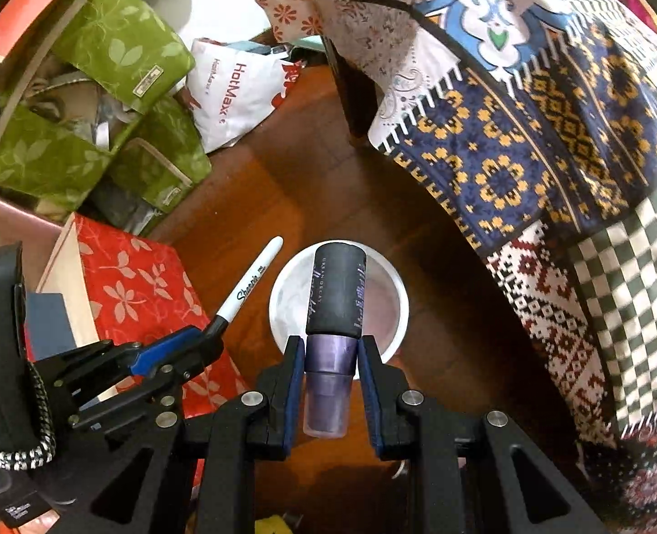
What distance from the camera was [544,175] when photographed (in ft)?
0.512

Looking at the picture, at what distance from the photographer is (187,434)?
0.061 metres

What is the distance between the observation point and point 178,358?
136mm

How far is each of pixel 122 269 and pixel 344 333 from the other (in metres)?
0.497

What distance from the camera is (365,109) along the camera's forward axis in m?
0.515

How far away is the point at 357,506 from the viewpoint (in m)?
0.463

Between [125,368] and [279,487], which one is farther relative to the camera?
[279,487]

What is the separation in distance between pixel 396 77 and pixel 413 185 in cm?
42.5

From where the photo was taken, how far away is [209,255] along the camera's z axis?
0.645 meters

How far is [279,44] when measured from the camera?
73.7cm

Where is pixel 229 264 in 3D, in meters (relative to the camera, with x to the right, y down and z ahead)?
(-0.231, -0.007, 0.627)

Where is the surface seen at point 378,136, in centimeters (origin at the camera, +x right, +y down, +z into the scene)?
(3.8, -9.9, 19.5)

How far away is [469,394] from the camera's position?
1.503 ft

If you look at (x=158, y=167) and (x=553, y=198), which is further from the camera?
(x=158, y=167)

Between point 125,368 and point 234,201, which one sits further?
point 234,201

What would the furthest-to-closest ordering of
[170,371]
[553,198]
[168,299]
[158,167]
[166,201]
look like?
[166,201], [158,167], [168,299], [553,198], [170,371]

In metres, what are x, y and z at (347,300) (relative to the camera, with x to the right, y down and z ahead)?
(0.008, 0.015, 0.120)

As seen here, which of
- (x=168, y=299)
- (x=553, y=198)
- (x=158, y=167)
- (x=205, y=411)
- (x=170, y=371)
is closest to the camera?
(x=170, y=371)

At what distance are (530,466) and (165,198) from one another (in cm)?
81.3

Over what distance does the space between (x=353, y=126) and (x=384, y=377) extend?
597 millimetres

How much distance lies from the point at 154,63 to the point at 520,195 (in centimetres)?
51.9

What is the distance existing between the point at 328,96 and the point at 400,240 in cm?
44.6

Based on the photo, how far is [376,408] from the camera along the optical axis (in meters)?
0.075
